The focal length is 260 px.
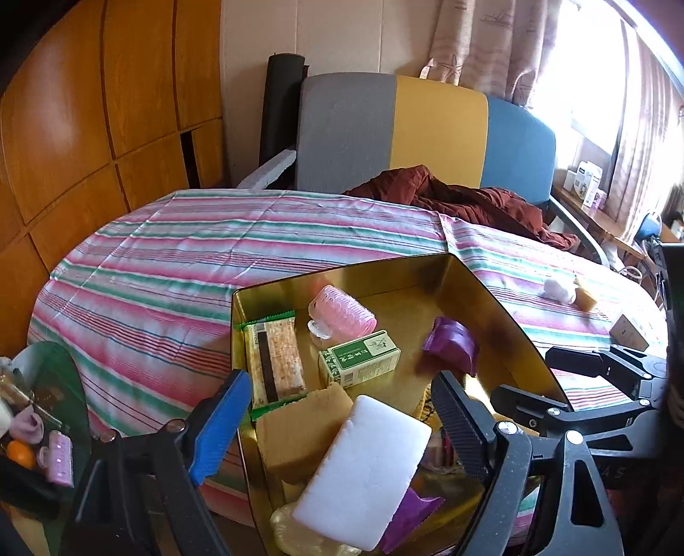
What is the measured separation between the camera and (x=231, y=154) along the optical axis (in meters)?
1.217

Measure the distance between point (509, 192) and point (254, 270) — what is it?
29.38 inches

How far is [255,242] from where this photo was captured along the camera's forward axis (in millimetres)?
420

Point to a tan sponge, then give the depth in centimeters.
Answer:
[295, 424], 16.4 centimeters

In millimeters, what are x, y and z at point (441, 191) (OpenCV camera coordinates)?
(272, -289, 624)

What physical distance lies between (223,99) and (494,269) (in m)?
1.471

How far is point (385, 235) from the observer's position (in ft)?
1.440

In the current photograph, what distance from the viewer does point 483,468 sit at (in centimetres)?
6.1

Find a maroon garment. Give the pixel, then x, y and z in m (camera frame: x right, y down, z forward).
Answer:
[449,201], at (0.289, -0.259, 0.620)

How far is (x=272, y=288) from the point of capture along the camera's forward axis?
10.88 inches

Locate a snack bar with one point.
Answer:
[276, 359]

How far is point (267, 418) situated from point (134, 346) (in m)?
0.239

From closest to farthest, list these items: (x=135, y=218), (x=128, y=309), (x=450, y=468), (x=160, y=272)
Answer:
(x=450, y=468), (x=128, y=309), (x=160, y=272), (x=135, y=218)

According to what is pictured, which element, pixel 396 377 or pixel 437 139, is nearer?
pixel 396 377

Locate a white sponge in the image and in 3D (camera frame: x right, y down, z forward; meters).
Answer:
[364, 466], at (0.014, 0.101, 0.135)

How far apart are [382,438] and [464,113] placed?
1.105 m

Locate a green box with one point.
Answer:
(359,359)

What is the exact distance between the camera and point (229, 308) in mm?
316

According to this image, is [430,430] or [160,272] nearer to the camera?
[430,430]

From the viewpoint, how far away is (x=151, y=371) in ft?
0.780

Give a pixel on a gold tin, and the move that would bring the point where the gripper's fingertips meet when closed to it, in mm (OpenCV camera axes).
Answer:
[342, 274], offset (3, -63, 167)

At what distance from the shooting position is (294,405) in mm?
177

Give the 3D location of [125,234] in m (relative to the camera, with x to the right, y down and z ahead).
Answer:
(-0.521, -0.157, 0.464)
